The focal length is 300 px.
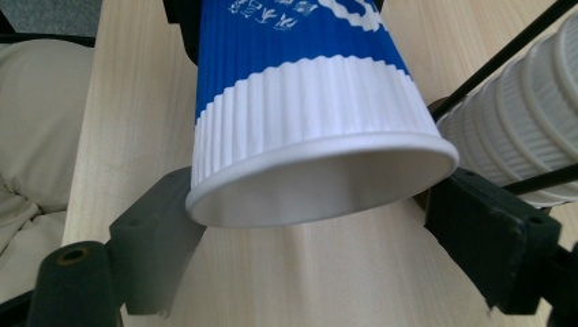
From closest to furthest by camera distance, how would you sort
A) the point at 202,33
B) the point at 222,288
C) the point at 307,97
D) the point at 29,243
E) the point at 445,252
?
the point at 307,97, the point at 202,33, the point at 222,288, the point at 445,252, the point at 29,243

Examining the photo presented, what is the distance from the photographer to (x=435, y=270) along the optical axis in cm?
18.9

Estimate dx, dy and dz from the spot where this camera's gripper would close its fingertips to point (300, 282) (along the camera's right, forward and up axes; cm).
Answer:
(-0.2, 6.4, -6.5)

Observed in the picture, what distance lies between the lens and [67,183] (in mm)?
281

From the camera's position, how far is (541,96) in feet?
0.410

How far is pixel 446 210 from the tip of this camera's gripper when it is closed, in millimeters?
46

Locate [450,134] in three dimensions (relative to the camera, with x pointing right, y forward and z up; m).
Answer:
(0.100, 0.181, 0.018)

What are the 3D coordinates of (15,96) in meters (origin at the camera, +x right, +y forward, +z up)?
(-0.252, 0.272, 0.062)

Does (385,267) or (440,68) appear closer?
(385,267)

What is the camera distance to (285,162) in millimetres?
53

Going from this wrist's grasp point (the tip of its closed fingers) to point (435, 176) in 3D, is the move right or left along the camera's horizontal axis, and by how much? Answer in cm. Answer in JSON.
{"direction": "right", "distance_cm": 3.0}

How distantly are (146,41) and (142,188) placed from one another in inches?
4.51

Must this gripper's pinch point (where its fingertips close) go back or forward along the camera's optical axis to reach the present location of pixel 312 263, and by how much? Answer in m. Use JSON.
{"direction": "forward", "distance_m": 0.068}

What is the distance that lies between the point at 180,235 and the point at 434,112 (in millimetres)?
189

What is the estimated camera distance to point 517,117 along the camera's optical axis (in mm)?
137

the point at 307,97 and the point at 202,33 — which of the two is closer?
the point at 307,97

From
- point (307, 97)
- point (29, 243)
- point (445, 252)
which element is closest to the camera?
point (307, 97)

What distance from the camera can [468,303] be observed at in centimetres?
18.4

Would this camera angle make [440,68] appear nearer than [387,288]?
No

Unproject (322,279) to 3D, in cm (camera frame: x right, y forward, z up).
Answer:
(2.0, 17.8, -7.1)

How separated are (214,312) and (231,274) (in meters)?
0.022

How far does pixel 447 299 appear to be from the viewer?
0.184m

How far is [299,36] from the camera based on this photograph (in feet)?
0.200

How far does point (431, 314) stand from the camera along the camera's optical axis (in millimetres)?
180

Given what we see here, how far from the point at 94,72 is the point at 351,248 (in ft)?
0.697

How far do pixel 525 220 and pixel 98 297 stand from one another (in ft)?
0.286
